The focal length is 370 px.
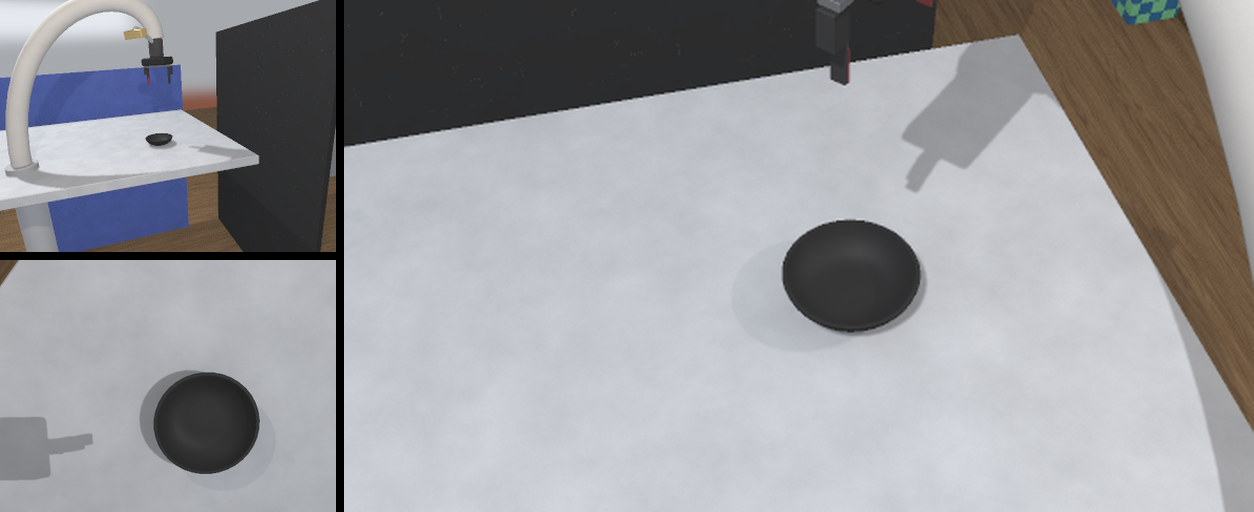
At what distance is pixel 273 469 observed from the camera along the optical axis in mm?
387

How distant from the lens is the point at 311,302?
1.159 feet

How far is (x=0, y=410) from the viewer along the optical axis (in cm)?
37.8

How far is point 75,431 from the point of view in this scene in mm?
381

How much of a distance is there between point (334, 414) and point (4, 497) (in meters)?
0.357

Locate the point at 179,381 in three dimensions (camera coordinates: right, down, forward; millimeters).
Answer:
(11, -4, 343)

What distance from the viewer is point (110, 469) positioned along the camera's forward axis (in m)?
0.389

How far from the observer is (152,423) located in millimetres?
379

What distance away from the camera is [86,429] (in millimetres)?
381

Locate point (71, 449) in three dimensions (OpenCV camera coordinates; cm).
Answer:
(-10.0, 6.6, 38.5)

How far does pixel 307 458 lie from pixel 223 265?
217 millimetres

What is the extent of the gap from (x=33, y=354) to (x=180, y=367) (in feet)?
0.477

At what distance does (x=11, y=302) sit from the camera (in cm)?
35.7

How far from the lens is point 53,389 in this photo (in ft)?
1.223

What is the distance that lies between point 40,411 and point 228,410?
19.0 cm

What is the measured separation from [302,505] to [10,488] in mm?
313

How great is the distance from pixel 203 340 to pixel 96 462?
16.9cm

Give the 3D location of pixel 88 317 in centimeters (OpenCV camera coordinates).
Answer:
(-7.7, -6.6, 35.9)
